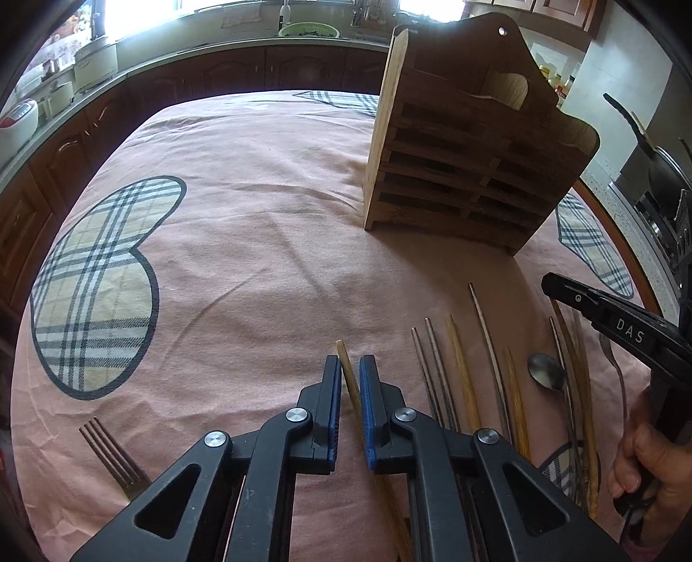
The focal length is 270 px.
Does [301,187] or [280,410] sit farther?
[301,187]

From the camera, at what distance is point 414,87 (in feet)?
0.348

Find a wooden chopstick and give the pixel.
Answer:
[346,368]

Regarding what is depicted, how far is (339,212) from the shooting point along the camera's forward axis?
8.03 inches

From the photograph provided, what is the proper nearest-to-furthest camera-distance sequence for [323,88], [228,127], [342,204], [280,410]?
[280,410]
[342,204]
[228,127]
[323,88]

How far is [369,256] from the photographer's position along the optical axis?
18.5cm

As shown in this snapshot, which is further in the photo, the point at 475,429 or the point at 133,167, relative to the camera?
the point at 133,167

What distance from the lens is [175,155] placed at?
23.5cm

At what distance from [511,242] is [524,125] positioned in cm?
10.6

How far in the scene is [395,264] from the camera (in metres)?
0.184

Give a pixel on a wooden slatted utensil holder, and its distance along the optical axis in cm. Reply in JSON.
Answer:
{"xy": [467, 143], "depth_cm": 13.0}

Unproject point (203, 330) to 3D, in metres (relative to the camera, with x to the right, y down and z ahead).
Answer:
(-0.081, 0.020, 0.141)

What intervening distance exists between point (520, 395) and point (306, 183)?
23.1cm

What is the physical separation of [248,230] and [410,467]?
0.176m

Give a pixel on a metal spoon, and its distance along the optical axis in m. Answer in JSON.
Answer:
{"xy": [547, 371], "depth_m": 0.151}

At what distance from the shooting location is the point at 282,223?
191 millimetres

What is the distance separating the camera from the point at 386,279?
177 millimetres

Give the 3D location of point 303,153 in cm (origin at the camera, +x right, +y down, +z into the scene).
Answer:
(-4.3, -14.3, 24.7)

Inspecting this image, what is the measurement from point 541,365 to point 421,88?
19.1cm

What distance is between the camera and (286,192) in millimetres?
210

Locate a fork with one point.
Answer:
[115, 458]
